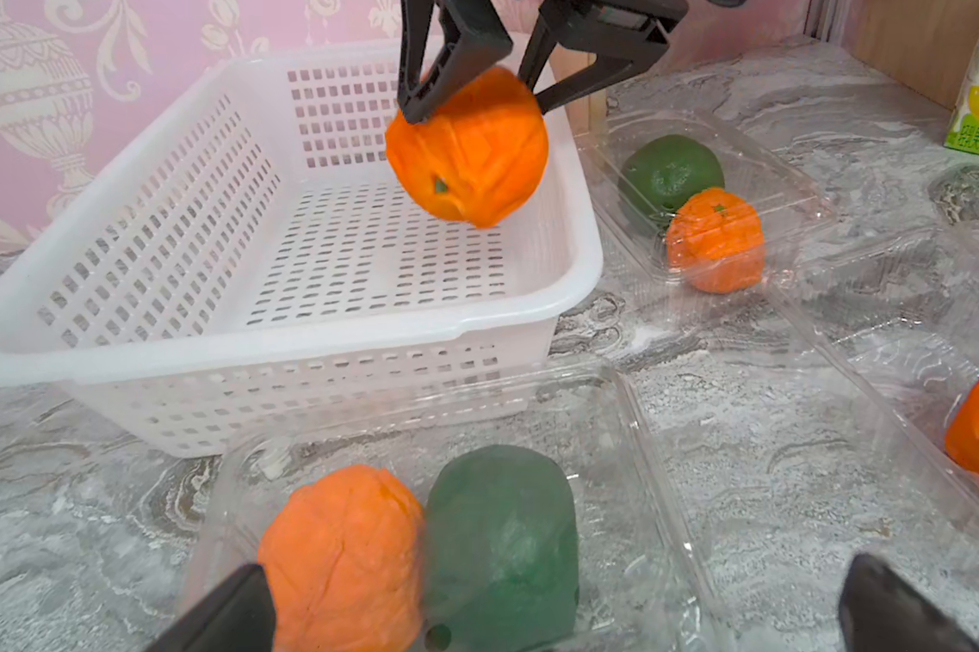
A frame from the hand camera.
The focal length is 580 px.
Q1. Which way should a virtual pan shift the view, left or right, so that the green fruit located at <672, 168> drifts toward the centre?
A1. Right.

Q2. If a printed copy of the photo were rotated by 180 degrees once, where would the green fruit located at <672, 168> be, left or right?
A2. Left.

